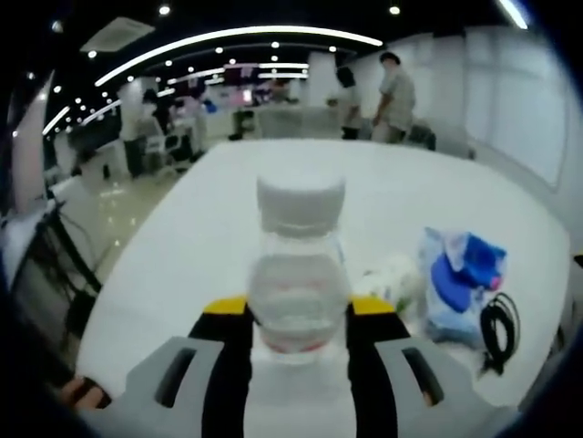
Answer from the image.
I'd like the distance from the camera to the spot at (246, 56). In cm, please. Close to 409.6 cm.
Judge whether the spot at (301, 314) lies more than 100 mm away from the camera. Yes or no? No
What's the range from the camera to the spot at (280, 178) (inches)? 2.6 in.
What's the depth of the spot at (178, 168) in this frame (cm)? Its depth is about 257.2 cm.
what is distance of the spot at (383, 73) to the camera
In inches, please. Estimated at 122.9 in.
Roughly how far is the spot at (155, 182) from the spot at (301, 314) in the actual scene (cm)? My estimate is 326.8 cm.
